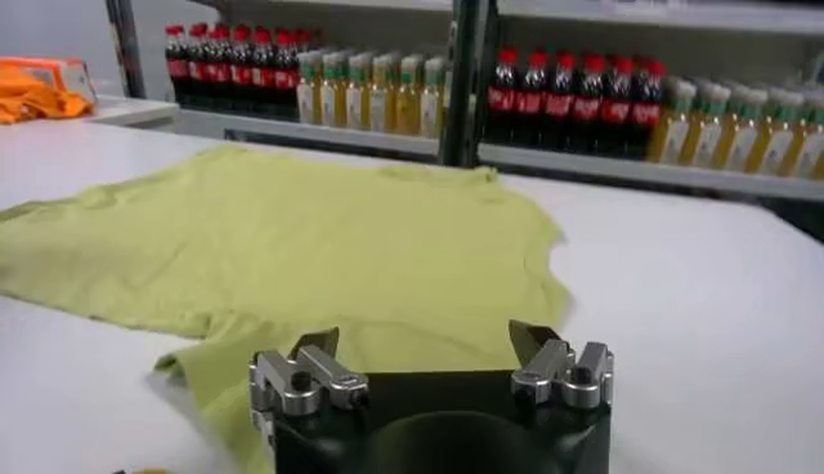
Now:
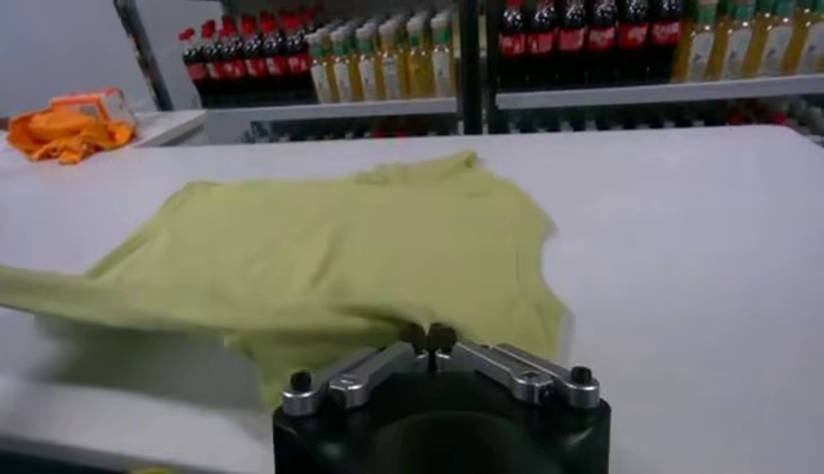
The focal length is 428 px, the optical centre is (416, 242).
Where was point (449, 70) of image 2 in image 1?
[436, 112]
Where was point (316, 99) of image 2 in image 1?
[297, 118]
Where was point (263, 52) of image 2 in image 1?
[251, 61]
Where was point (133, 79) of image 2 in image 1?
[109, 69]
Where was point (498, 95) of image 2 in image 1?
[481, 145]
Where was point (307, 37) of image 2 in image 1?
[299, 56]
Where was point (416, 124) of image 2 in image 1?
hidden
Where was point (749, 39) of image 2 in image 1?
[719, 135]
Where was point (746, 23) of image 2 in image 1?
[716, 120]
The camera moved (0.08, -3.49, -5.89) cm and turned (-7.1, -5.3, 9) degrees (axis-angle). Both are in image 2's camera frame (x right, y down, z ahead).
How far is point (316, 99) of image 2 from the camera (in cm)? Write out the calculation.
In image 1: (297, 118)
Lens distortion: small
Without the rotation = (297, 118) rotated by (7.1, 5.3, -9) degrees = (312, 80)
Disparity in y = 80 − 99 = -19 px
Pixels from centre = 80 − 242 = -162 px
Depth = (focal length × move down − pixels from centre × move ahead) / disparity = (428 × (-3.49) − (-162) × (-5.89)) / (-19) = (-1493.72 − 954.18) / (-19) = -2447.9 / (-19) = 128.8 cm
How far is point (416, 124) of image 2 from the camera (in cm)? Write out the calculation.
In image 1: hidden, so can't triangulate
Depth by eye ≈ 138.7 cm
